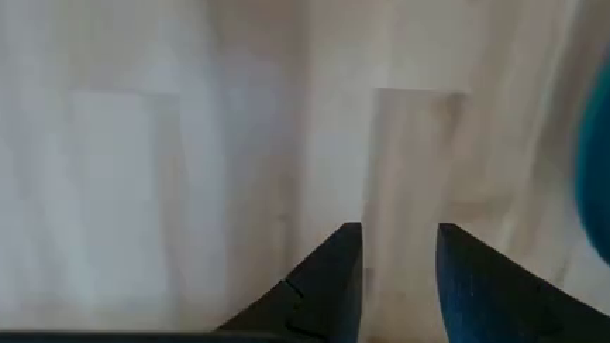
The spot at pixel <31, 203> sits 9.2 in from the camera.
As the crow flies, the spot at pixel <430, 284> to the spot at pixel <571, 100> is 5.1 in.
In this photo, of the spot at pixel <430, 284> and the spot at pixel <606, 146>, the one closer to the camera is the spot at pixel <606, 146>.
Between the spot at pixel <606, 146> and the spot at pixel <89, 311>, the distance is 11.2 in.
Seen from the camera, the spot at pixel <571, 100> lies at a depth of 8.4 in.
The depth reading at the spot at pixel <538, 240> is 10.0 in.
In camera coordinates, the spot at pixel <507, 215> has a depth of 9.6 in.
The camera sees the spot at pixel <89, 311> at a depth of 10.5 in.
